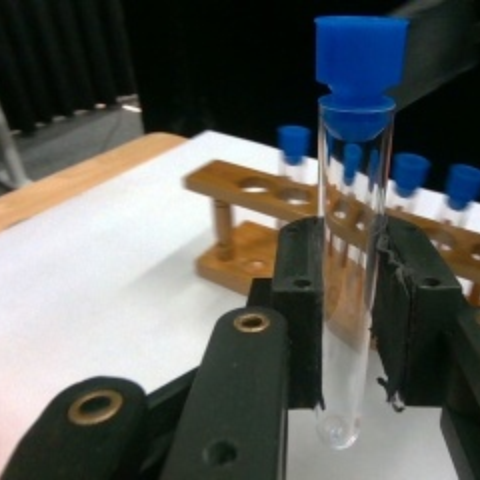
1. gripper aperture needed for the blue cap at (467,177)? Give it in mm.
17 mm.
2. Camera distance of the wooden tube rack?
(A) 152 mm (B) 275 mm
B
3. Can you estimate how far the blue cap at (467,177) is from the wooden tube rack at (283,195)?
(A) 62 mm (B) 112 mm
B
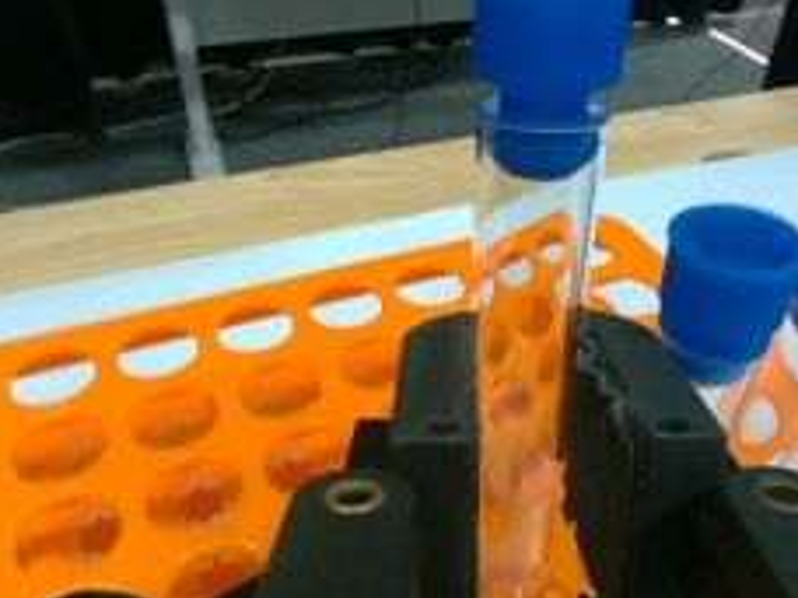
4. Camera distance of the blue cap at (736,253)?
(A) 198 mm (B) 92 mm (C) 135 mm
B
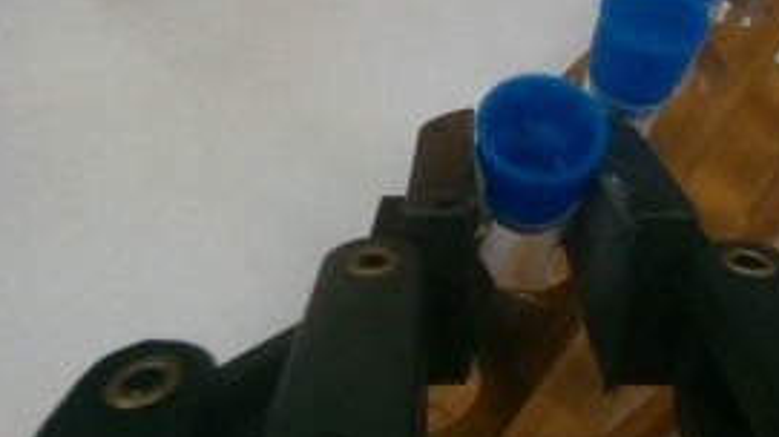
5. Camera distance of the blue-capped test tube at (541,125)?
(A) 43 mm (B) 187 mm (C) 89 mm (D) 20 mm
C
